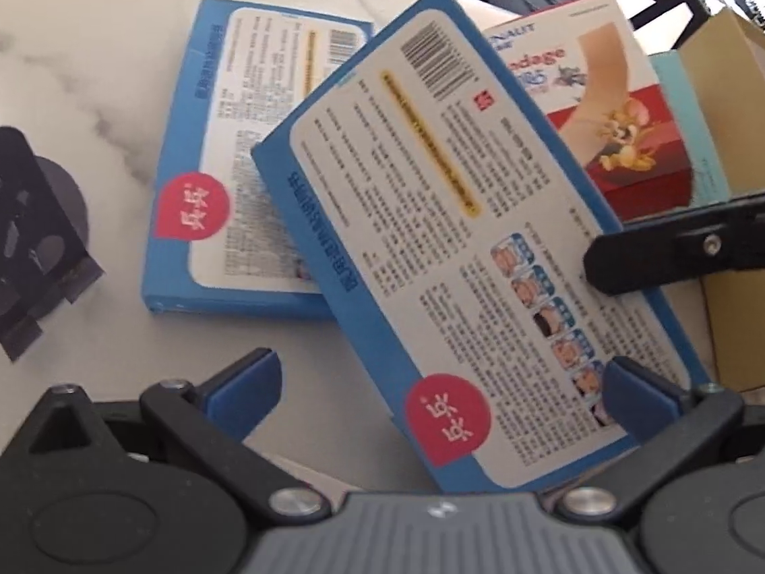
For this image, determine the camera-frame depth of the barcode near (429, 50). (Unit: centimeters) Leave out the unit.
16.9
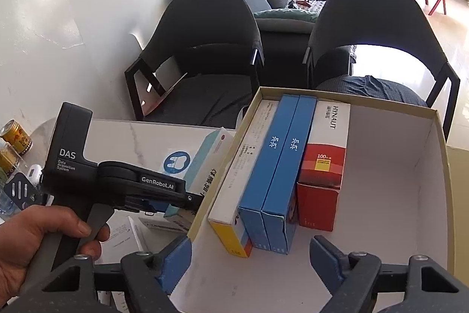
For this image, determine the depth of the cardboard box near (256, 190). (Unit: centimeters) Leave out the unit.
28.5
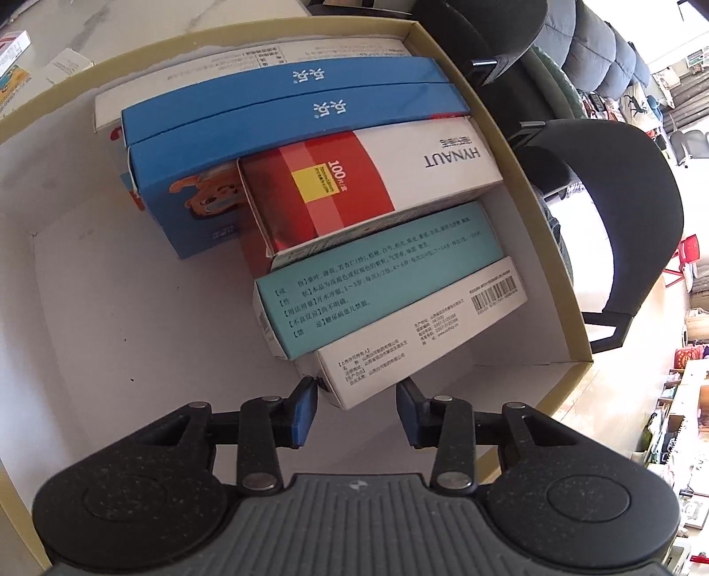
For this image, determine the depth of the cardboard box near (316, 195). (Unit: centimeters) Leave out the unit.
12.6
